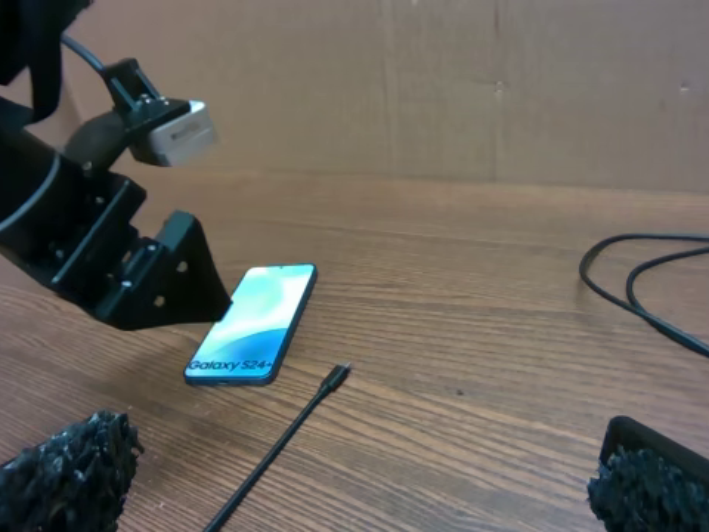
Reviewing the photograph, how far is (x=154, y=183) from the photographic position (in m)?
0.816

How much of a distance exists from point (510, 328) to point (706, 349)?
13.1 cm

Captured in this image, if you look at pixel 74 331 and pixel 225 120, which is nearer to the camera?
pixel 74 331

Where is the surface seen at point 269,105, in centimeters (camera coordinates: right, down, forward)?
(-12.9, -24.5, 73.2)

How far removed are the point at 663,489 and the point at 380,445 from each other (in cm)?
24.1

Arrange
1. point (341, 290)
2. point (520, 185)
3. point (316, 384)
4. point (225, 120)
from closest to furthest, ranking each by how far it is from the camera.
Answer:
point (316, 384) → point (341, 290) → point (520, 185) → point (225, 120)

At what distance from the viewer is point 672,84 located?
0.477 m

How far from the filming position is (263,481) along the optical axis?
0.292 meters

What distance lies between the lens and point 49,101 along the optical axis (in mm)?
225

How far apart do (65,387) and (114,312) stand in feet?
0.699

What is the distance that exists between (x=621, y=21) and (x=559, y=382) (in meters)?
0.386

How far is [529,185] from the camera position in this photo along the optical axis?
59.1cm

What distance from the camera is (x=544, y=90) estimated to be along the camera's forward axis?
1.768 feet

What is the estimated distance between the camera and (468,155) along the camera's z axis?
2.032ft

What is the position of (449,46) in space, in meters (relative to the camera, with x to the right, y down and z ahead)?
(0.115, -0.263, 0.567)

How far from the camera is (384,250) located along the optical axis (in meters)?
0.507
